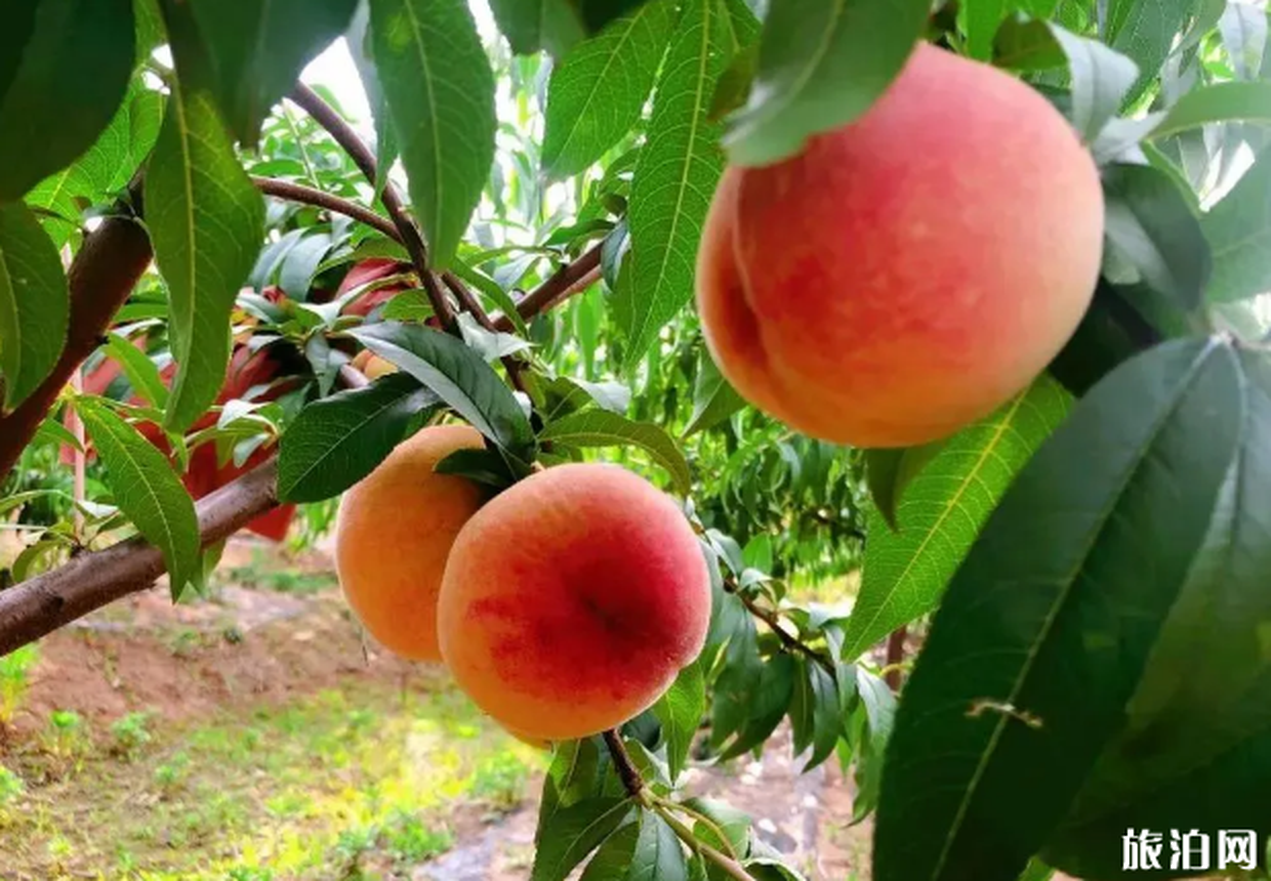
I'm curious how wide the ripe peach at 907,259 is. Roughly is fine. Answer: Close to 8 cm.
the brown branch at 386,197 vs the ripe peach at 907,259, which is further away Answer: I'd go with the brown branch.
